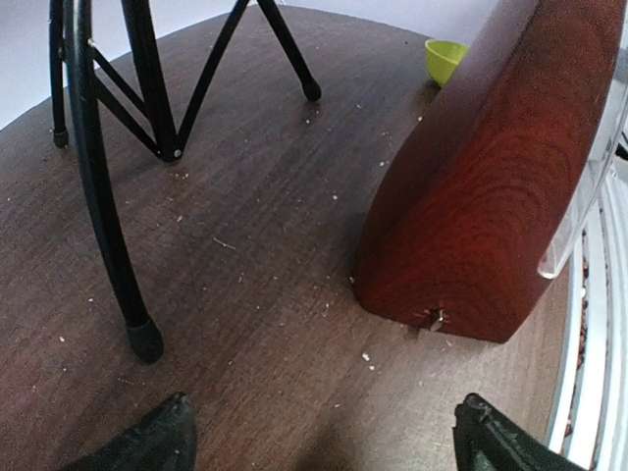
- In this image, how far are the gripper's fingertips from the tripod leg located at 287,46?
- ~29.4 cm
